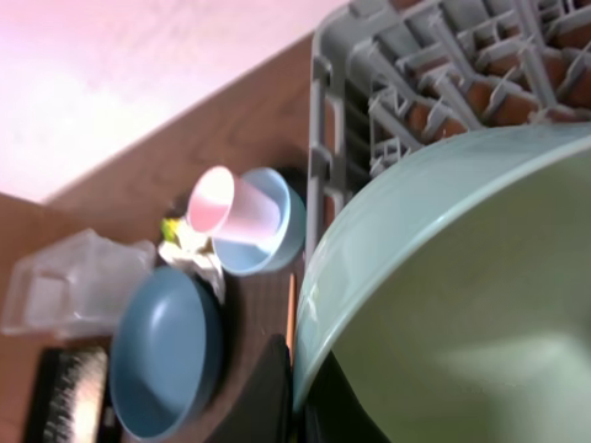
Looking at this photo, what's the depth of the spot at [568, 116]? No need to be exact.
12 inches.
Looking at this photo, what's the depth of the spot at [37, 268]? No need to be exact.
29 inches.
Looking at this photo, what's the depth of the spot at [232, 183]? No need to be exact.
16 inches.
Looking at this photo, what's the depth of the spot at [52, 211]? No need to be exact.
41 inches.
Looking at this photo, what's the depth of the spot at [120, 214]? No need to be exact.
30 inches.
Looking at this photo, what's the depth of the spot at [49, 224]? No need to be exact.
40 inches.
